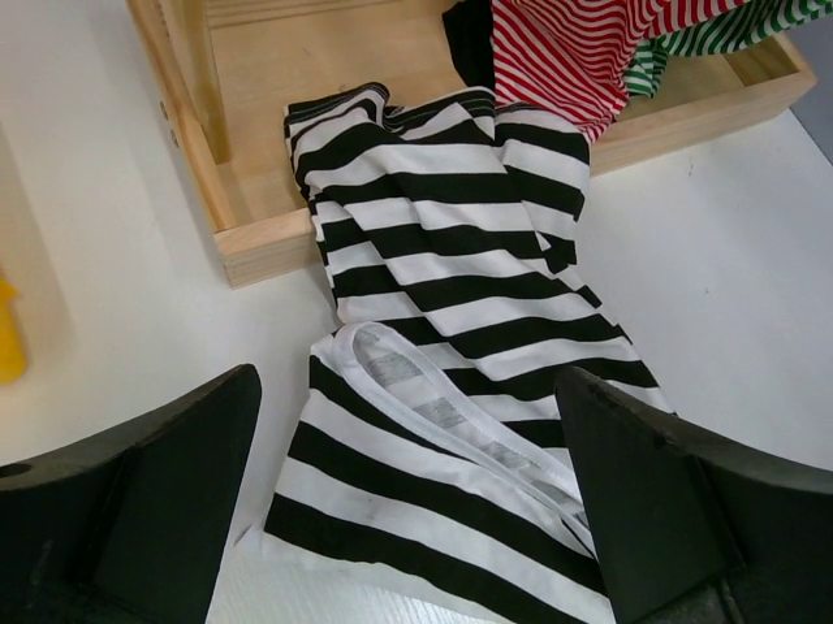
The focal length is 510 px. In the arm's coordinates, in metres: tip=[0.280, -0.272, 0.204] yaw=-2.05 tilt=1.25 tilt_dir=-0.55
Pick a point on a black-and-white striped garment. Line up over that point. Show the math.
Black-and-white striped garment: pixel (430, 480)
Going straight down, the gripper lands at: (354, 448)
Offset right in the picture ≈ 0.048 m
Offset up in the picture ≈ -0.016 m
Picture right, in the arm's axes = (cos(yaw), sin(yaw)) = (cos(-2.05), sin(-2.05)) = (-0.461, -0.887)
Picture up, in the arm's axes = (-sin(yaw), cos(yaw)) = (0.887, -0.461)
Move = offset right * picture right + offset up * picture up = 0.048 * (-0.461, -0.887) + (-0.016) * (0.887, -0.461) = (-0.036, -0.035) m
Target = tip + move = (0.280, -0.272) + (-0.036, -0.035) = (0.244, -0.307) m
Length of the move = sqrt((-0.036)^2 + (-0.035)^2) = 0.050 m
Lined up before moving (within 0.02 m)? 0.050 >= 0.02, so no
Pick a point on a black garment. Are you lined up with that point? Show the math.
Black garment: pixel (466, 20)
Going straight down, the gripper lands at: (354, 448)
Offset right in the picture ≈ 0.079 m
Offset up in the picture ≈ 0.384 m
Picture right, in the arm's axes = (cos(yaw), sin(yaw)) = (cos(-2.05), sin(-2.05)) = (-0.461, -0.887)
Picture up, in the arm's axes = (-sin(yaw), cos(yaw)) = (0.887, -0.461)
Move = offset right * picture right + offset up * picture up = 0.079 * (-0.461, -0.887) + 0.384 * (0.887, -0.461) = (0.304, -0.247) m
Target = tip + move = (0.280, -0.272) + (0.304, -0.247) = (0.584, -0.519) m
Length of the move = sqrt(0.304^2 + (-0.247)^2) = 0.392 m
Lined up (within 0.02 m)? 0.392 >= 0.02, so no
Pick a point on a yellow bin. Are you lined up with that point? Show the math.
Yellow bin: pixel (13, 360)
Going straight down, the gripper lands at: (354, 448)
Offset right in the picture ≈ -0.196 m
Offset up in the picture ≈ 0.043 m
Picture right, in the arm's axes = (cos(yaw), sin(yaw)) = (cos(-2.05), sin(-2.05)) = (-0.461, -0.887)
Picture up, in the arm's axes = (-sin(yaw), cos(yaw)) = (0.887, -0.461)
Move = offset right * picture right + offset up * picture up = -0.196 * (-0.461, -0.887) + 0.043 * (0.887, -0.461) = (0.128, 0.154) m
Target = tip + move = (0.280, -0.272) + (0.128, 0.154) = (0.408, -0.118) m
Length of the move = sqrt(0.128^2 + 0.154^2) = 0.200 m
Lined up (within 0.02 m)? 0.200 >= 0.02, so no
